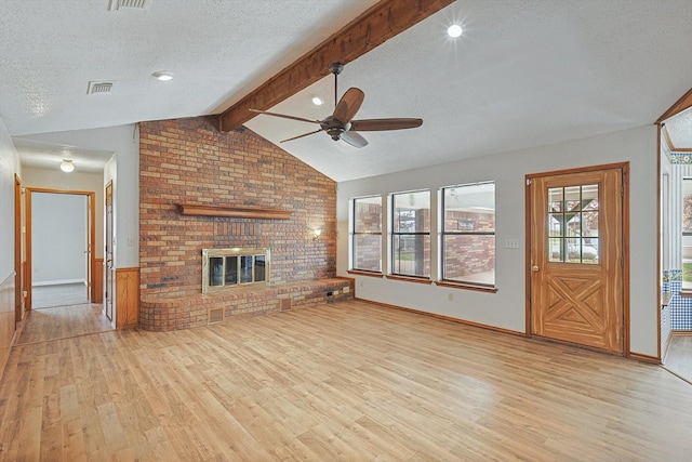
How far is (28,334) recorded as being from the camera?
4473 mm

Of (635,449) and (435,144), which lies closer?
(635,449)

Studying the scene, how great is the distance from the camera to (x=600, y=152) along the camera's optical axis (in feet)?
13.0

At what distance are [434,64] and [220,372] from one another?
3.66 meters

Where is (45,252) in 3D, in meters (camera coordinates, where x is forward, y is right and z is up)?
(8.38, -7.19, -0.52)

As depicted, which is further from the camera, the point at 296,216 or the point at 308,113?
the point at 296,216

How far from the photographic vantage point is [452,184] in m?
5.41

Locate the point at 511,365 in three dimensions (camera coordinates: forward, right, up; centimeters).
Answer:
(356, 169, -137)

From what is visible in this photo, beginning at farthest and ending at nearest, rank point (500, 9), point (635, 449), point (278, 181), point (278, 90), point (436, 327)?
point (278, 181) → point (436, 327) → point (278, 90) → point (500, 9) → point (635, 449)

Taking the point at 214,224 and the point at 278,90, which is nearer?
the point at 278,90

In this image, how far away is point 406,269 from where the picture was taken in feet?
20.8

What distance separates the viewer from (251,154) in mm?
6223

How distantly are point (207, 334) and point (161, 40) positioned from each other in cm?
356

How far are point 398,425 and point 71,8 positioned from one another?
3.14 m

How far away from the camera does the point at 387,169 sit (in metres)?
6.23

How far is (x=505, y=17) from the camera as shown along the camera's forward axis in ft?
8.82

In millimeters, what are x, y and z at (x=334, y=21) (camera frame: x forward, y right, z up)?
(2969, -96, 1781)

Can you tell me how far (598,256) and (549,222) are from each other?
25.5 inches

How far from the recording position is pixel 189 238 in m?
5.45

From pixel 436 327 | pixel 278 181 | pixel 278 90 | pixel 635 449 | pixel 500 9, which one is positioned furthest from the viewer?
pixel 278 181

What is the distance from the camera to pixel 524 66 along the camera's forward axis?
10.5 feet

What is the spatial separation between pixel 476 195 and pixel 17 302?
691 cm

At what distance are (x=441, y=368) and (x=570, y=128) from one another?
303 cm
